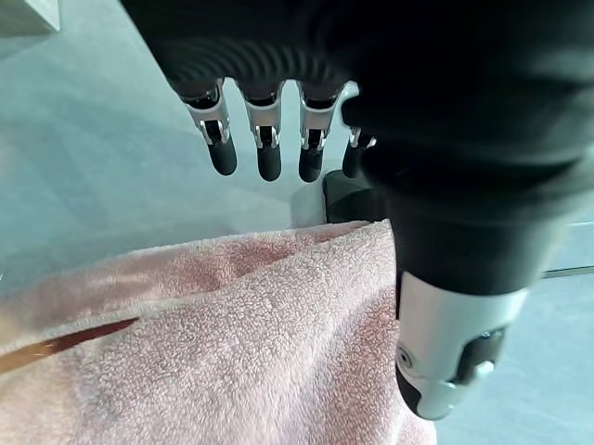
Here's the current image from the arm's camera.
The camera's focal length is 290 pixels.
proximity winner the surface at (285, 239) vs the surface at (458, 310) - The surface at (458, 310)
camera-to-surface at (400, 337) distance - 3.5 inches
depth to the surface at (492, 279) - 2.4 inches
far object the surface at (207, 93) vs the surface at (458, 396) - The surface at (207, 93)
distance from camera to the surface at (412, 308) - 3.1 inches
